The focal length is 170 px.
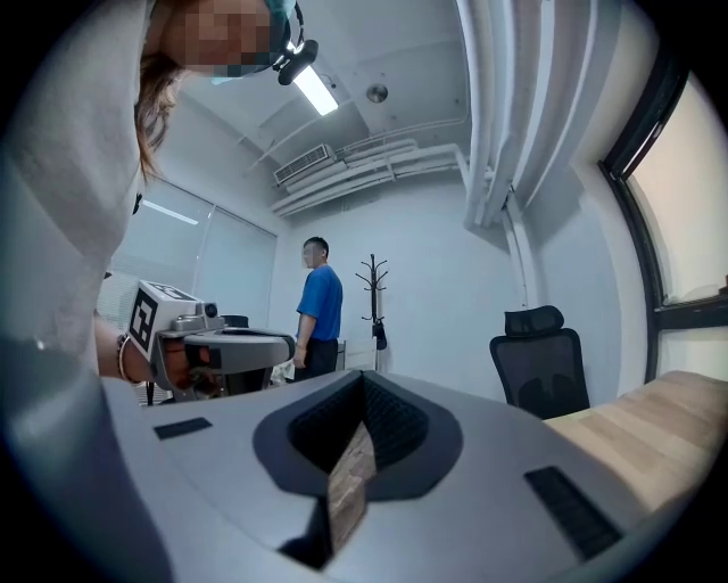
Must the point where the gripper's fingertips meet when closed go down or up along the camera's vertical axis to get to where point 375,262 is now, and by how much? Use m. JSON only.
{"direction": "up", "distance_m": 0.333}

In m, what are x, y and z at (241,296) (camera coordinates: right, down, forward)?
(-1.737, 0.166, 2.138)

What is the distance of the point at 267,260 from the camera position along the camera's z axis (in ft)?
8.39

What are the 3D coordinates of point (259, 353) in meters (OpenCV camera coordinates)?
(-0.097, 0.064, 0.140)

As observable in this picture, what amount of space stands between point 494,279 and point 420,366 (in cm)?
119.4

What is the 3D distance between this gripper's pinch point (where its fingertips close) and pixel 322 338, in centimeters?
99.7

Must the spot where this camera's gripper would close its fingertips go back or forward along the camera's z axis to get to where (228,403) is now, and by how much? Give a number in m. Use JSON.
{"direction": "back", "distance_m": 0.051}

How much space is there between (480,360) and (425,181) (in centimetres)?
224.9

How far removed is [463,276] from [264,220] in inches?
115.67

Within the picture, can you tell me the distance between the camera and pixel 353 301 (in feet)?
6.96

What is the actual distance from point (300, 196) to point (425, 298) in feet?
7.40

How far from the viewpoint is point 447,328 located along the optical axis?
5.360ft

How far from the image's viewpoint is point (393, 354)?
5.947ft

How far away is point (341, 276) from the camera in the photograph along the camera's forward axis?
7.429 ft

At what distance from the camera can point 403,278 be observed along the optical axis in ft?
6.31

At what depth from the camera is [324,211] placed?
2.68 metres

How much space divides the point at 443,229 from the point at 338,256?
140.0 centimetres

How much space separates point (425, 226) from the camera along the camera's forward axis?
1.93 m

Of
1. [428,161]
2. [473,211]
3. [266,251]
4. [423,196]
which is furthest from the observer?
[266,251]

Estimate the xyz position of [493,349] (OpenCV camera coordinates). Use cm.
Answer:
(66.0, 32.7, 72.3)

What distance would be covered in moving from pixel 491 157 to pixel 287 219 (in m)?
3.13

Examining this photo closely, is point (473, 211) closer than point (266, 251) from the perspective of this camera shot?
Yes

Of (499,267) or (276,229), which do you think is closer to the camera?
(499,267)

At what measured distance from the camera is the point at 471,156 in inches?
34.88

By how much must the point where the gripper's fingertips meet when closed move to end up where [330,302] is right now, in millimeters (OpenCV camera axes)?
(-209, 59, 988)

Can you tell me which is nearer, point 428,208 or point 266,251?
point 428,208

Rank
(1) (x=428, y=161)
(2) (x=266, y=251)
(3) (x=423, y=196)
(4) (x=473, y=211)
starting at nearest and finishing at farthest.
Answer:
1. (4) (x=473, y=211)
2. (1) (x=428, y=161)
3. (3) (x=423, y=196)
4. (2) (x=266, y=251)
